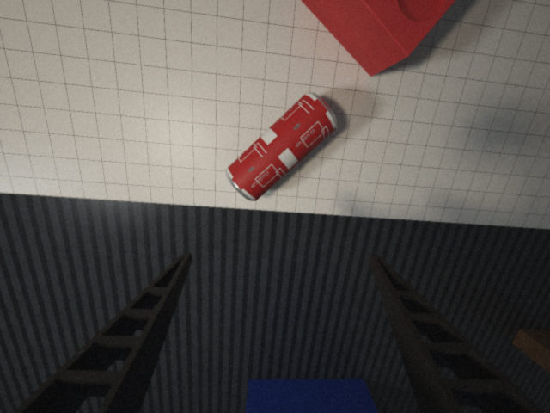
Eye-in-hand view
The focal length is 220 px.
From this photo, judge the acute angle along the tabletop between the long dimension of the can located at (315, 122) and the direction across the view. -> roughly 42°
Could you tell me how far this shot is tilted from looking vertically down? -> roughly 18°
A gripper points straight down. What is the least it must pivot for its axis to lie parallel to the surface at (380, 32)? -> roughly 0°
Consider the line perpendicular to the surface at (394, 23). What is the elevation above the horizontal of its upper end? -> roughly 90°
